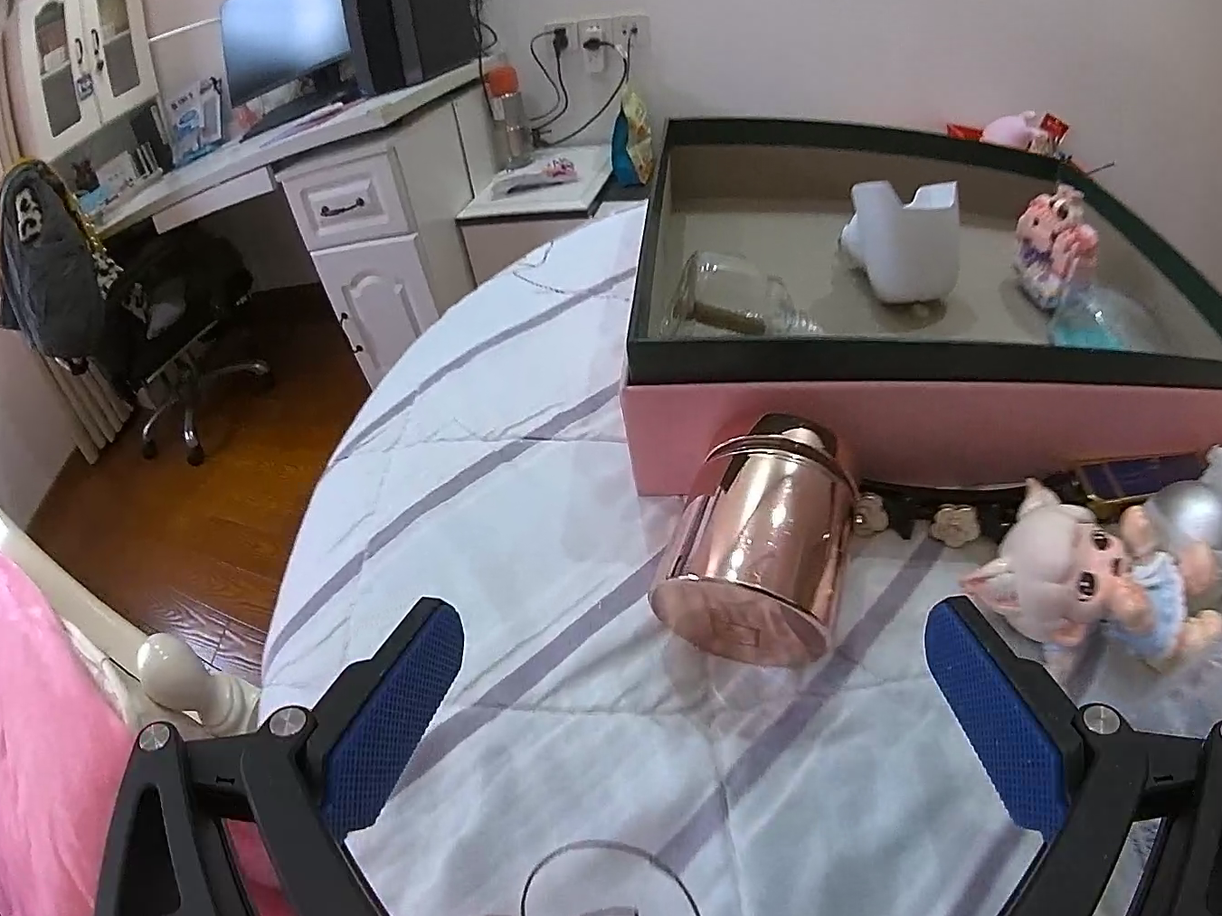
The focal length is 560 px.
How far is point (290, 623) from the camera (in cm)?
14.2
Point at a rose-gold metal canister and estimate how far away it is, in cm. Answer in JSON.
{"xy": [750, 573], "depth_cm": 11.6}
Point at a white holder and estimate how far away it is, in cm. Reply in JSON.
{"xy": [906, 247], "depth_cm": 21.8}
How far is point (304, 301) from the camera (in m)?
1.671
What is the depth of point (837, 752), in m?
0.118
